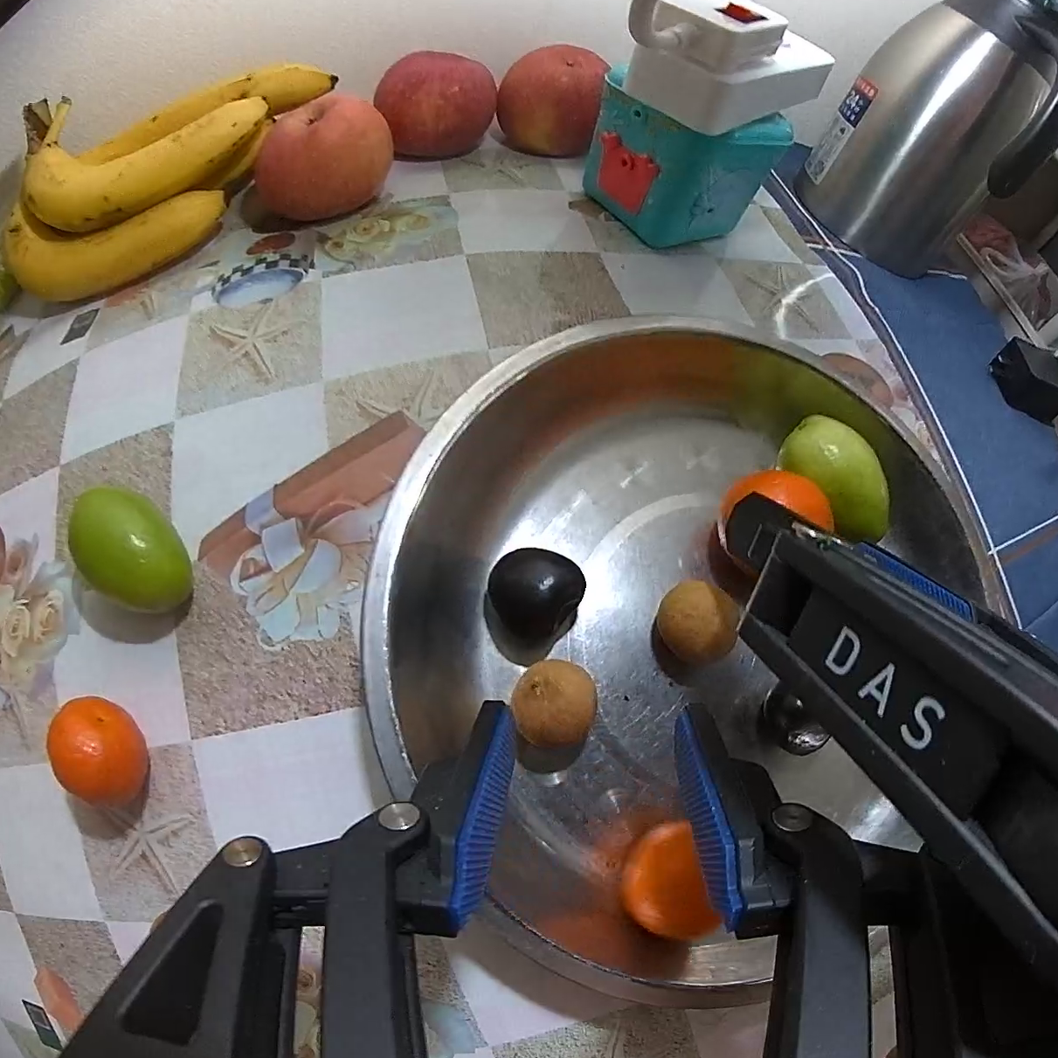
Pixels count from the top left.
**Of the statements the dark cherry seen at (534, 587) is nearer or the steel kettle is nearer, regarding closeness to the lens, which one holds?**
the dark cherry is nearer

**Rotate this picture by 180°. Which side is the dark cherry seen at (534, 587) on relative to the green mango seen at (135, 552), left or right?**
left

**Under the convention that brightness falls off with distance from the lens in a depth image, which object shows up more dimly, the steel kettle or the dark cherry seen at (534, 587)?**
the steel kettle

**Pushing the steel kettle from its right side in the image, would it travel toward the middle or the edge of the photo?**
the middle

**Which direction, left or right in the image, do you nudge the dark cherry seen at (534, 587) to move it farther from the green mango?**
right

